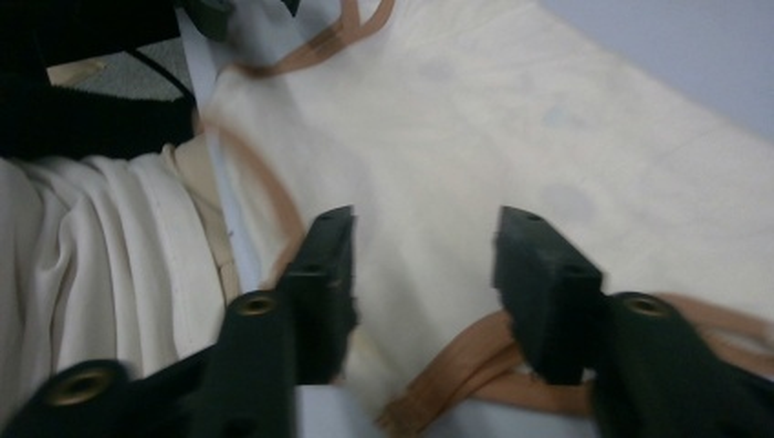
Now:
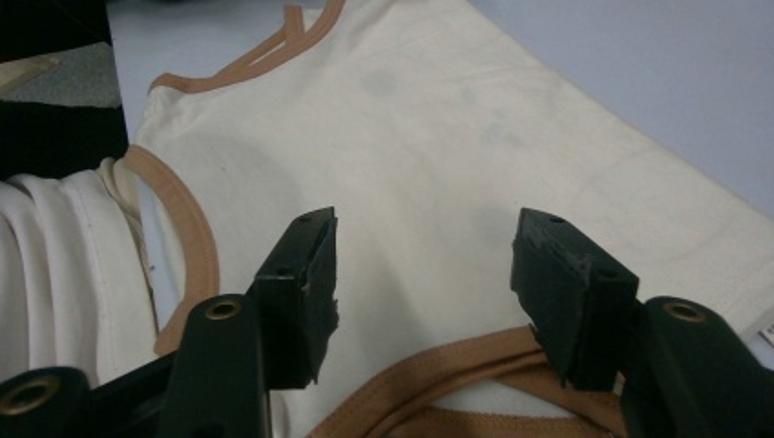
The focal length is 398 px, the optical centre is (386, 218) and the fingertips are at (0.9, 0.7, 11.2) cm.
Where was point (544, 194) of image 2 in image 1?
[612, 172]
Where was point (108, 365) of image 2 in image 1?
[184, 337]
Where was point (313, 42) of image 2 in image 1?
[370, 33]
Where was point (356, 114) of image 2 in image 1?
[417, 98]
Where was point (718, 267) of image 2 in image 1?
out of view
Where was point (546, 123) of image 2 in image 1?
[609, 104]
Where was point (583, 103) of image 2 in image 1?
[645, 85]
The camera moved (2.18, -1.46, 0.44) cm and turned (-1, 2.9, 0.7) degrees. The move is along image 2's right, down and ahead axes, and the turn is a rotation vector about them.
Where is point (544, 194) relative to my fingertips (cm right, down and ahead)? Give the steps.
Same point in image 1: (612, 172)
Lens distortion: small
Corrected for the turn = (612, 172) rotated by (1, -2.9, -0.7) degrees = (586, 164)
Parallax in x = 586 − 544 = 42 px
Pixels from centre = 586 − 386 = 200 px
Depth = (focal length × move right − pixels from centre × move ahead) / parallax = (398 × 2.18 − 200 × 0.44) / 42 = (867.64 − 88) / 42 = 779.64 / 42 = 18.6 cm
Right of the camera = (x − centre x) × depth / focal length = (544 − 386) × 18.6 / 398 = 7.4 cm
Down from the camera = (y − centre y) × depth / focal length = (194 − 218) × 18.6 / 398 = -1.1 cm
From the fingertips = (right, down, depth) − fingertips = (7.4, -1.1, 18.6) − (0.9, 0.7, 11.2) = (6.5, -1.8, 7.4) cm
Between the fingers? no
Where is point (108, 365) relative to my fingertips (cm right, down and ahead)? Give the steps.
Same point in image 1: (184, 337)
Lens distortion: small
Corrected for the turn = (184, 337) rotated by (1, -2.9, -0.7) degrees = (161, 335)
Parallax in x = 161 − 108 = 53 px
Pixels from centre = 161 − 386 = -225 px
Depth = (focal length × move right − pixels from centre × move ahead) / parallax = (398 × 2.18 − (-225) × 0.44) / 53 = (867.64 − (-99)) / 53 = 966.64 / 53 = 18.2 cm
Right of the camera = (x − centre x) × depth / focal length = (108 − 386) × 18.2 / 398 = -12.7 cm
Down from the camera = (y − centre y) × depth / focal length = (365 − 218) × 18.2 / 398 = 6.7 cm
From the fingertips = (right, down, depth) − fingertips = (-12.7, 6.7, 18.2) − (0.9, 0.7, 11.2) = (-13.6, 6.0, 7.0) cm
Between the fingers? no
